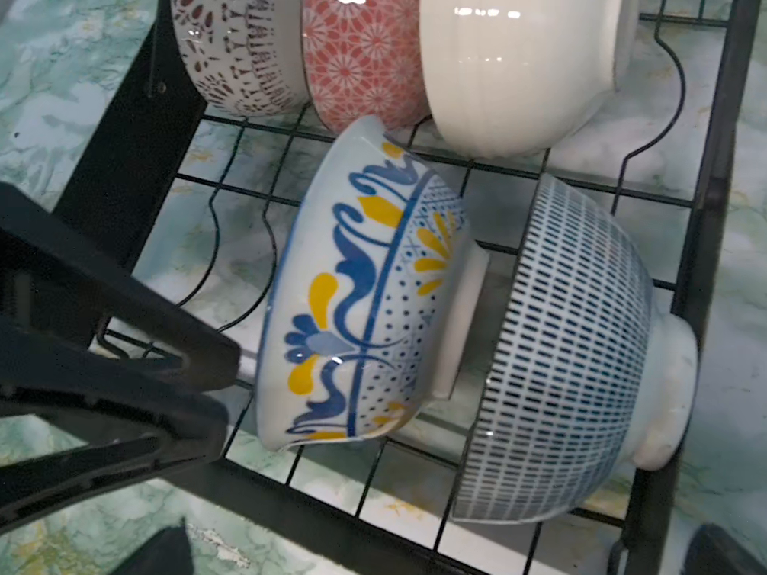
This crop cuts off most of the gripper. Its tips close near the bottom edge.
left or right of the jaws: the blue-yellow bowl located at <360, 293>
That's left.
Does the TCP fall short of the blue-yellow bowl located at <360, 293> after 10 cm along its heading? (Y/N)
N.
